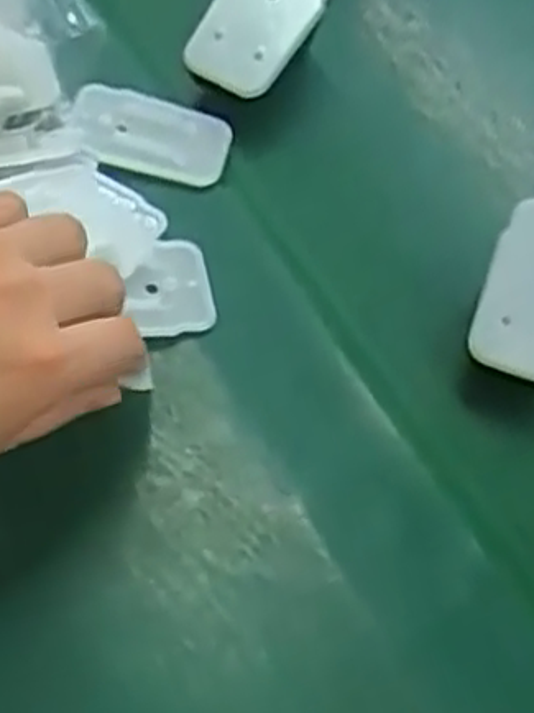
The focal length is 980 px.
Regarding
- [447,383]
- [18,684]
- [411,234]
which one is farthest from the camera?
[411,234]

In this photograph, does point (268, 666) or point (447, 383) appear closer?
point (268, 666)

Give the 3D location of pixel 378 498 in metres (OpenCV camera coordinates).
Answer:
(0.040, 0.052, 0.359)

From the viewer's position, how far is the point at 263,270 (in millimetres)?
416

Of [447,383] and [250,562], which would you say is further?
[447,383]

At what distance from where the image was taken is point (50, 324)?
0.284 metres

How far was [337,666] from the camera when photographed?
328 millimetres

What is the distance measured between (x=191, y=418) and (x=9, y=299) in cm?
11.2

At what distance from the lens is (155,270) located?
39.6cm

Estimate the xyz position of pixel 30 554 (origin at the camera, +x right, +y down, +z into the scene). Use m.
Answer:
(-0.082, 0.069, 0.331)

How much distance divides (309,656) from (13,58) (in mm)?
241

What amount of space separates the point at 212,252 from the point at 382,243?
78 millimetres

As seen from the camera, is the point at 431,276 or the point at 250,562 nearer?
the point at 250,562

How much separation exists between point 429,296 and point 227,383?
101 mm

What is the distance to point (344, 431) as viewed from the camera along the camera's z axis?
37.6 cm

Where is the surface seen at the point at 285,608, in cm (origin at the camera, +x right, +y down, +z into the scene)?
(0.6, 8.7, 33.3)

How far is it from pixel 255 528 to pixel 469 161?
0.670ft

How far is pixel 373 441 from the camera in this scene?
37.5cm

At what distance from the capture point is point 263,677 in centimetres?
32.6

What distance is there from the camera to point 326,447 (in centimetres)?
37.0

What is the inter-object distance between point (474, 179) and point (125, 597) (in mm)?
244

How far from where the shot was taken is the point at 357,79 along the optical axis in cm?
48.6

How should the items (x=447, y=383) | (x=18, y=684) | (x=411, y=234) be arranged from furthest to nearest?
(x=411, y=234) → (x=447, y=383) → (x=18, y=684)
